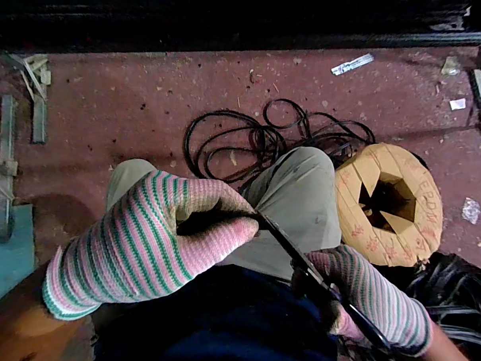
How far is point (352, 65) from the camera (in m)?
1.147
